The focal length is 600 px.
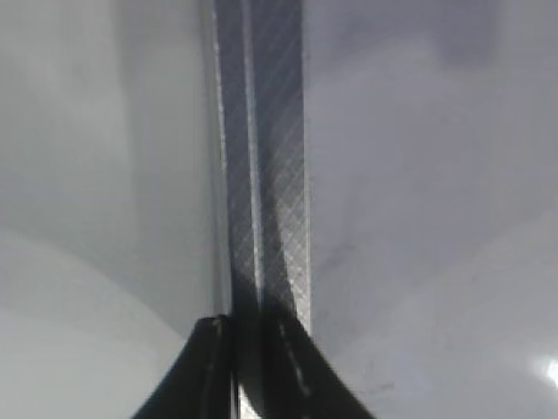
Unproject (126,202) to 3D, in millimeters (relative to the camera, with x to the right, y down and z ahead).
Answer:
(-29, -1, 114)

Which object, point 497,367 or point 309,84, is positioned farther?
point 497,367

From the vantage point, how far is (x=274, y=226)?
0.116 metres

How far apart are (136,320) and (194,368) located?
0.032m

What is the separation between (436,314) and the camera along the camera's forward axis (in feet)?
0.431

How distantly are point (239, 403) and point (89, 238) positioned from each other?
45 mm

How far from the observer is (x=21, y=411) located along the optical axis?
12.1 cm

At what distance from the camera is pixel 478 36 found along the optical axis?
11.8 cm

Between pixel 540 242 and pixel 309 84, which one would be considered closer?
pixel 309 84

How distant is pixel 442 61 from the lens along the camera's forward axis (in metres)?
0.118

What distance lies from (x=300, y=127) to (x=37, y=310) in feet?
0.205

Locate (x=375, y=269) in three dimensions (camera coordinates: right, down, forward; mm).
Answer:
(20, 12, 125)

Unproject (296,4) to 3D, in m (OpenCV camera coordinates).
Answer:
(0.003, -0.036, 0.106)

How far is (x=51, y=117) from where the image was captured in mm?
105

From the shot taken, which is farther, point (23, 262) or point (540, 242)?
point (540, 242)

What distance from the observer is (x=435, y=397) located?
0.453 feet

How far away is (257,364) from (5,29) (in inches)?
2.99

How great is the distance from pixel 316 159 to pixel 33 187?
0.175 feet

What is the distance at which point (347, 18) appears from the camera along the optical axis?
110 mm

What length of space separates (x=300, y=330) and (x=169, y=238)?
3.1cm

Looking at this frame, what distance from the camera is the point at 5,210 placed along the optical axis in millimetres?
108
